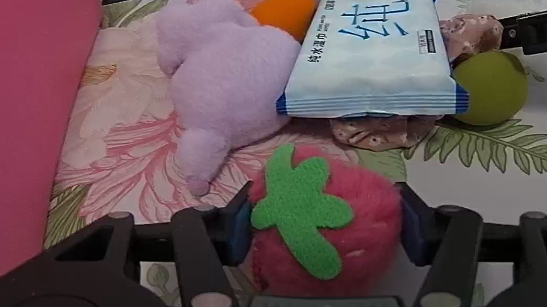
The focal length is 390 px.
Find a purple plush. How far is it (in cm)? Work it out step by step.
Pixel: (225, 80)
Opposite edges: (170, 98), (287, 78)
Size in the image = √((287 − 170)² + (98 − 78)²) = 119 px
Actual size ≈ 5.9 cm
Depth = focal length × actual size ÷ size in the image = 390 × 5.9 ÷ 119 = 19.3 cm
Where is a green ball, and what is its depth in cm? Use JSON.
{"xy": [492, 88], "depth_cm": 18.5}
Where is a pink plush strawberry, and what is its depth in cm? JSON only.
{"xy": [326, 229], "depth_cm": 11.2}
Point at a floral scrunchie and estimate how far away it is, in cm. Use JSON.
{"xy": [471, 33], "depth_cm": 19.1}
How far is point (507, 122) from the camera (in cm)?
20.7
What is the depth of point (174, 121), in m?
0.205
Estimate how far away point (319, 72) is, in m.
0.179
